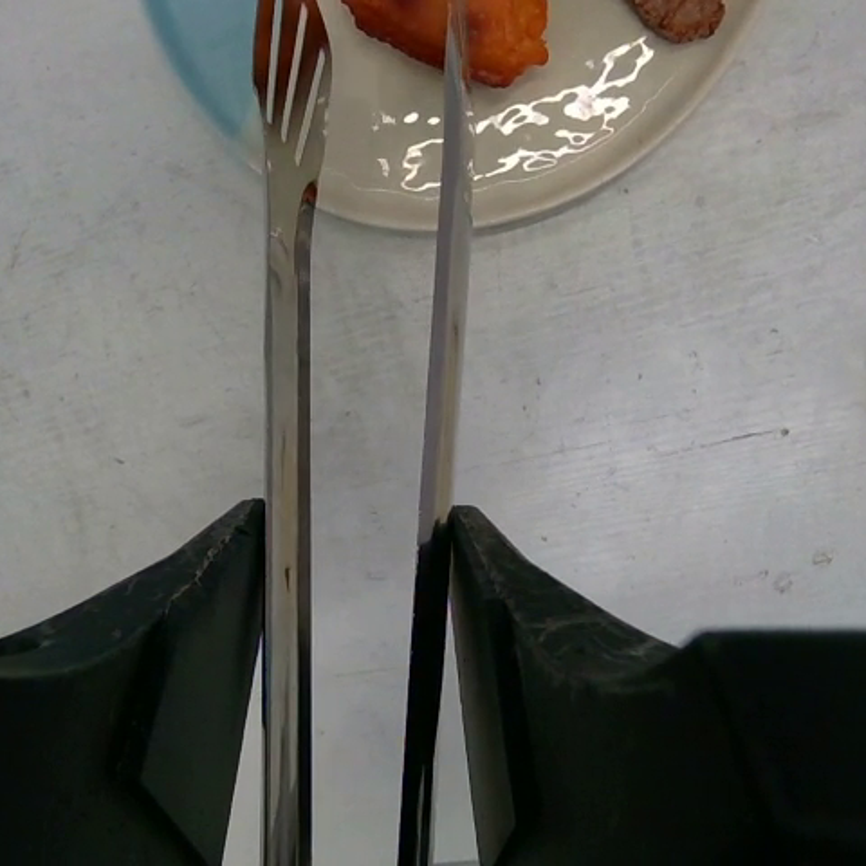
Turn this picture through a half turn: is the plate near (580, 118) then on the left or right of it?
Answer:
Left.
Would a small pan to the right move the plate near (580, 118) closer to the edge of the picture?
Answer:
No.
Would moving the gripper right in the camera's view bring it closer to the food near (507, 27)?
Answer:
Yes.
